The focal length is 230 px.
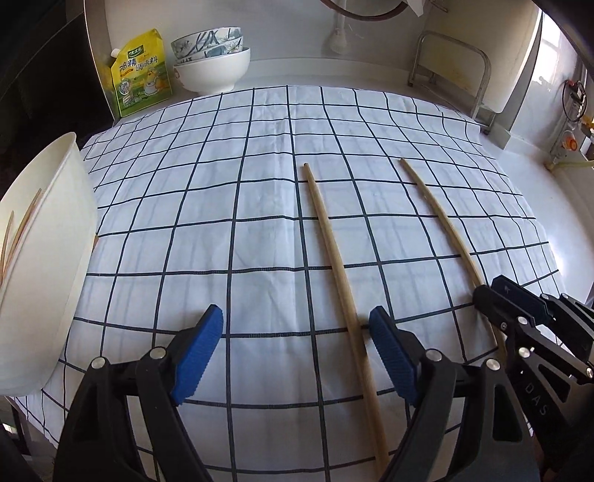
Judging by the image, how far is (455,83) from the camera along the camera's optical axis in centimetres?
27.7

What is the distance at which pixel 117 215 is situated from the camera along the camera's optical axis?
16.1cm

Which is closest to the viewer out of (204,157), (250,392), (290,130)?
(250,392)

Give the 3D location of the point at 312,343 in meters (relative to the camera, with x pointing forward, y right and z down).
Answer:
(0.113, 0.008, 0.050)

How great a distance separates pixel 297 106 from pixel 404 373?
0.301 m

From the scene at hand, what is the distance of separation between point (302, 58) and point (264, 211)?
0.412m

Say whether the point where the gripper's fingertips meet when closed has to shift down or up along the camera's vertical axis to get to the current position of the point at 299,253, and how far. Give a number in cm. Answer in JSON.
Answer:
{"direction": "up", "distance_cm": 3.2}

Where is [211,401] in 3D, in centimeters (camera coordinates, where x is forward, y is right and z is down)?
(9.2, -4.4, 7.9)

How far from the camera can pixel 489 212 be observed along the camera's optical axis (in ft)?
0.557

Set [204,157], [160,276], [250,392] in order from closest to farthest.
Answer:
[250,392] < [160,276] < [204,157]

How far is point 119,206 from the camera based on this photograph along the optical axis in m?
0.167

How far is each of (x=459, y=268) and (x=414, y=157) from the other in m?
0.134

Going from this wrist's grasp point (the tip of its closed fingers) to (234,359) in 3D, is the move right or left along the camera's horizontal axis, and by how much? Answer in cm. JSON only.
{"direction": "left", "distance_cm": 3.2}

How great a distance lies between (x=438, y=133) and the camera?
252mm

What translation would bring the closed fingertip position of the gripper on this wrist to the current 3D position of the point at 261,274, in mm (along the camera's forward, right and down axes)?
(2, -20, -20)

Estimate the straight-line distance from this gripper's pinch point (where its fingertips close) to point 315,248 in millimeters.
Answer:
40

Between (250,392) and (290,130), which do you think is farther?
(290,130)

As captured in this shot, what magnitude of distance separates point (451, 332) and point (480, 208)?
14.2 cm

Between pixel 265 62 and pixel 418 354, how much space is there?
0.511 m

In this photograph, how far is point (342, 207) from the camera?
0.536 ft

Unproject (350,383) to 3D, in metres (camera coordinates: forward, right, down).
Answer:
(0.100, 0.028, 0.070)

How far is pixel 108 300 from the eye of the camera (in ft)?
0.388

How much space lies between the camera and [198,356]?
80mm

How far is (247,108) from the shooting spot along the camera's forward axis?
25.1 centimetres

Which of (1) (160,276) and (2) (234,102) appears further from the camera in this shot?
(2) (234,102)

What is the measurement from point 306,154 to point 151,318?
0.607ft
